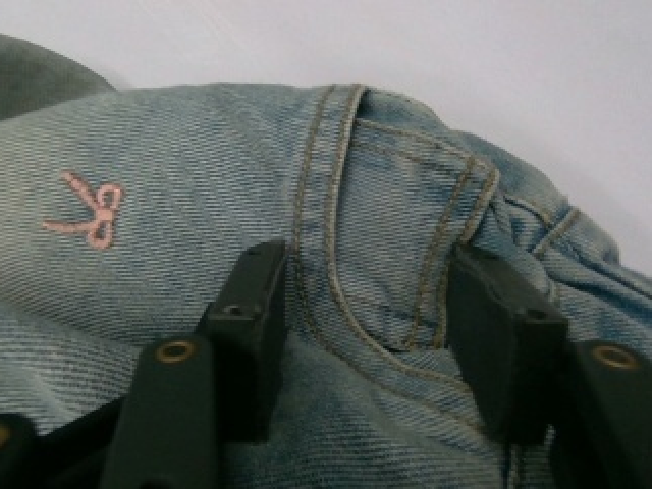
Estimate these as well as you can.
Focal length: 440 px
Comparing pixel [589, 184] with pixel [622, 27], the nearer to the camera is pixel [589, 184].
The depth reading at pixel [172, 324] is 10.5 cm.
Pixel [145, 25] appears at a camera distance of 17.2 cm.
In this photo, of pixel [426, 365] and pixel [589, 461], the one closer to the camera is pixel [589, 461].
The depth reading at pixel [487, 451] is 8.0 cm.
